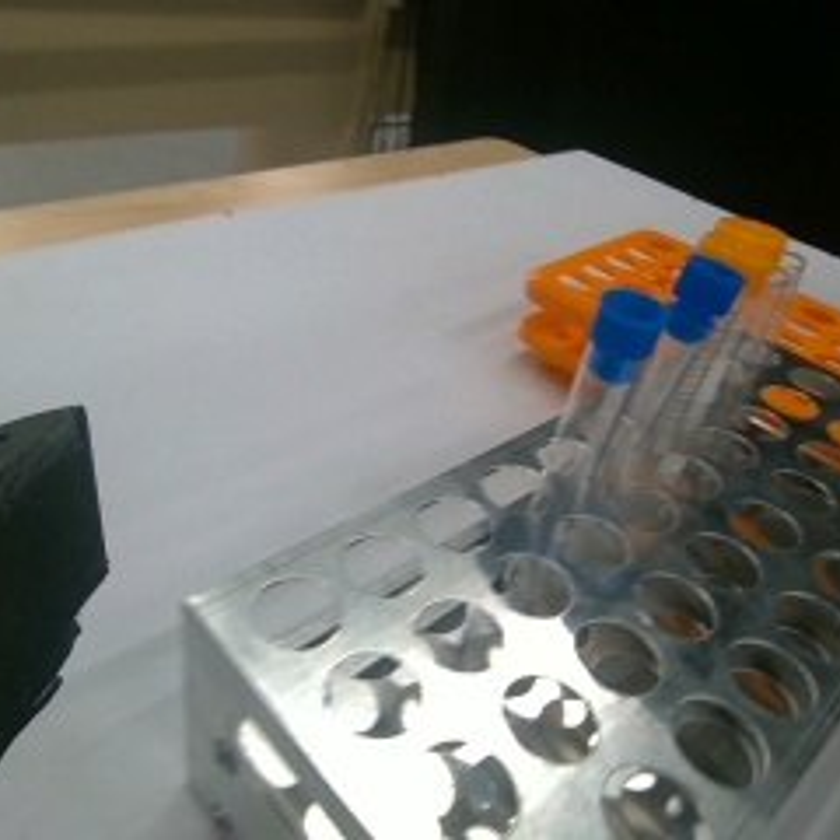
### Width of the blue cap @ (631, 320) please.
1.5 centimeters

